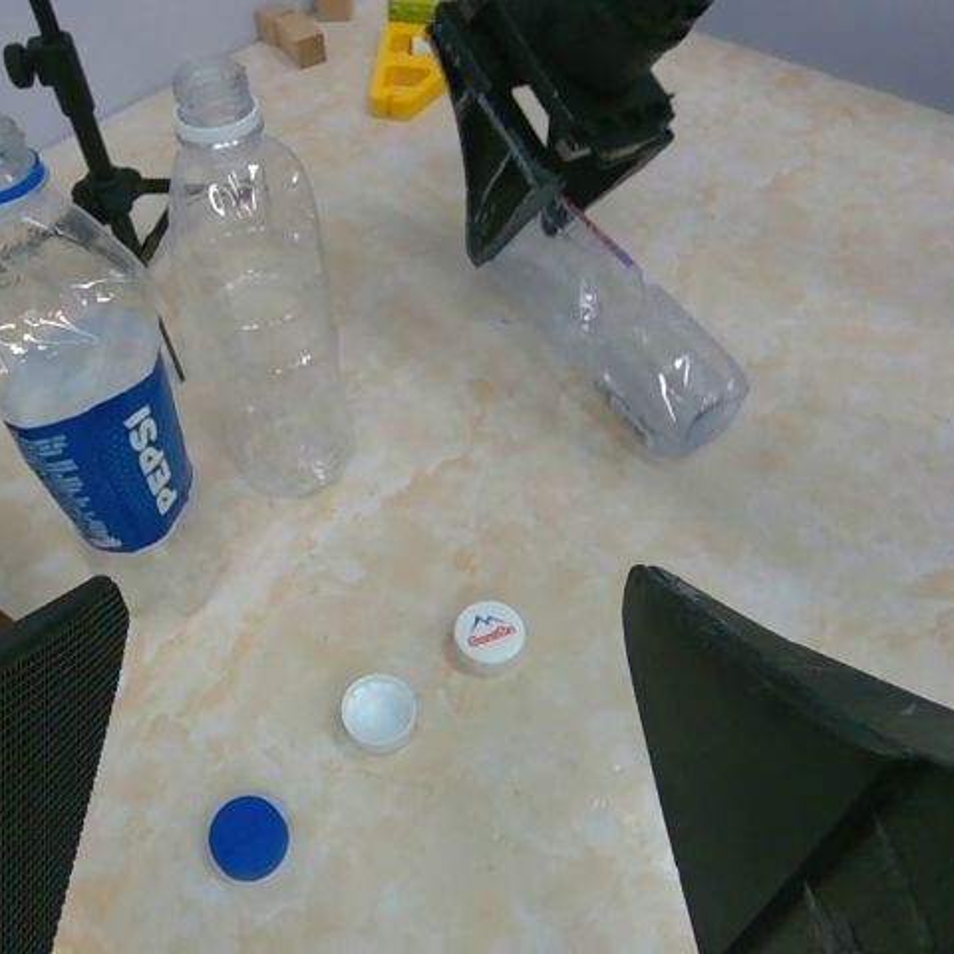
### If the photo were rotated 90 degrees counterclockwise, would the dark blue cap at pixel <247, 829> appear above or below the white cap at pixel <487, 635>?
below

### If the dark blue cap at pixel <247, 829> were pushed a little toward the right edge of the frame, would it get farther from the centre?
no

